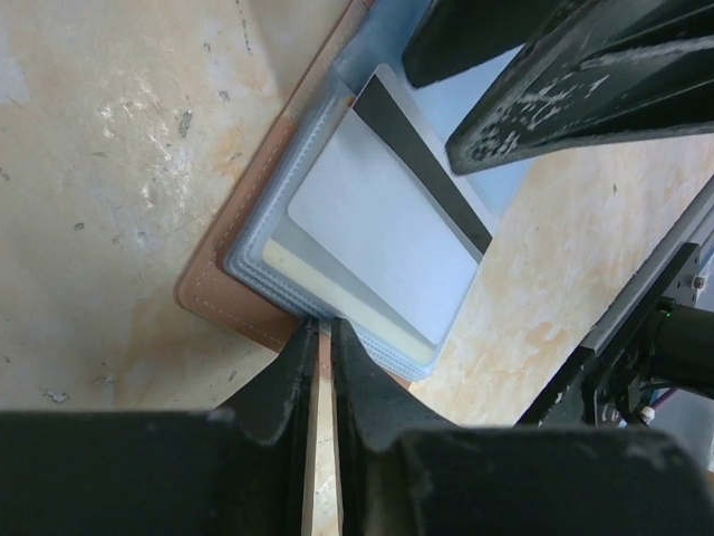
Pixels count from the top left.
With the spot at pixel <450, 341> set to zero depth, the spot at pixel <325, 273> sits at -7.2 cm.
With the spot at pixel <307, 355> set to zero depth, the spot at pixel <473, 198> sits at 7.7 cm.
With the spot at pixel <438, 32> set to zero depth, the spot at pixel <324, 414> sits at -3.1 cm.
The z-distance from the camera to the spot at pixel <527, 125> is 11.6 cm.
